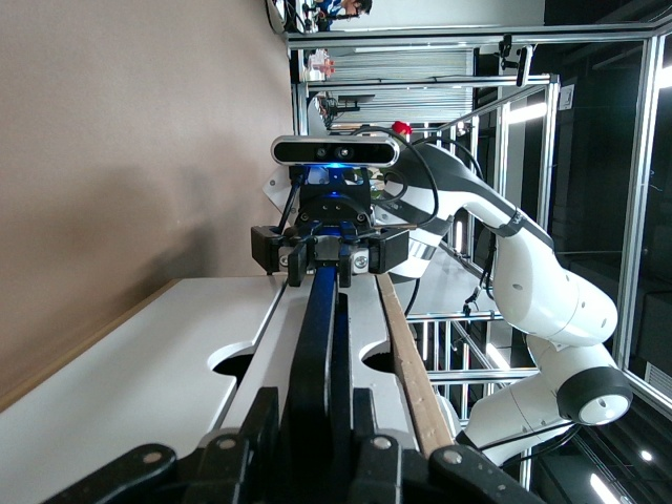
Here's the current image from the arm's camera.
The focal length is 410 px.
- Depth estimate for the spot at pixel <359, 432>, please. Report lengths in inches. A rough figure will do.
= 5
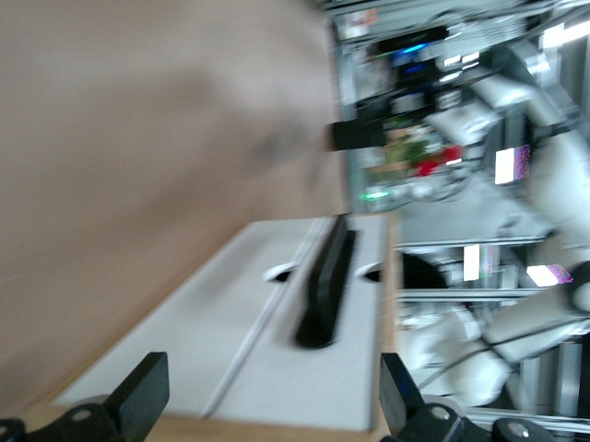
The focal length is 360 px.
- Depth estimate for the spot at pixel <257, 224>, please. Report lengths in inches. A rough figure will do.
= 19
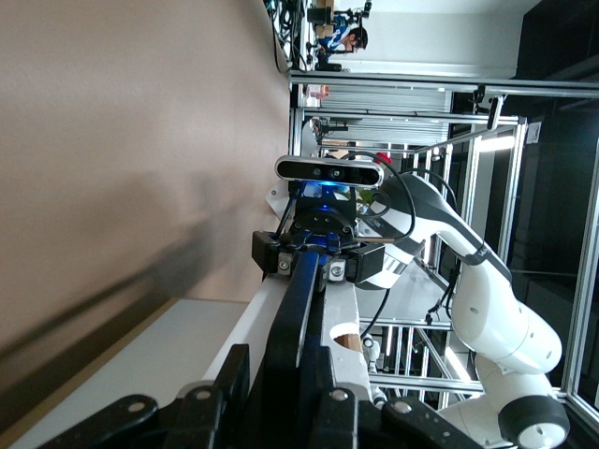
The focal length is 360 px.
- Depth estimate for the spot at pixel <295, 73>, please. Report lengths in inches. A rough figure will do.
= 52
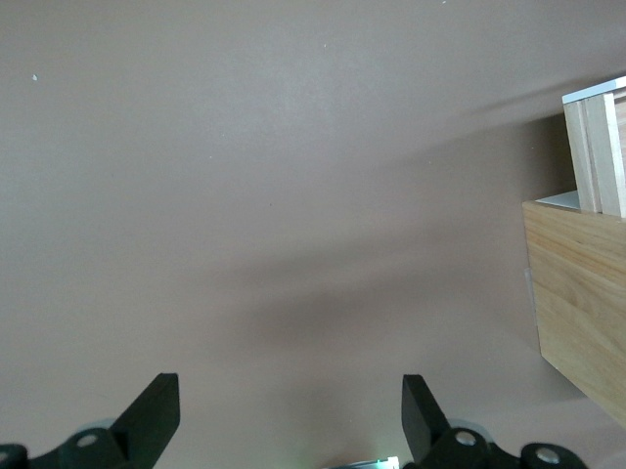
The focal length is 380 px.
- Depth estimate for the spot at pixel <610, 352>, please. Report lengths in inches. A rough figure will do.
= 17
